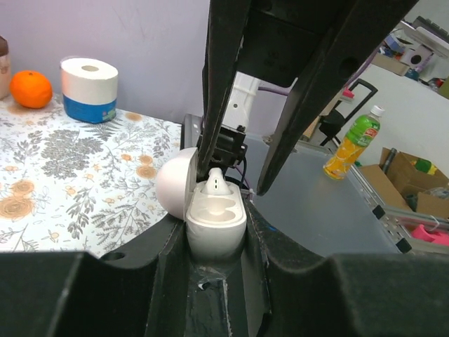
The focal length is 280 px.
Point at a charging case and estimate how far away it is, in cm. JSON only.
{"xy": [214, 217], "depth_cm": 10.1}
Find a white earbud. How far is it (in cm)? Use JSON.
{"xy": [215, 186], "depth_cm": 12.2}
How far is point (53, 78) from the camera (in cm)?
68.6
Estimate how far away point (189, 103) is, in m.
0.763
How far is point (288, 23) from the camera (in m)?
0.141
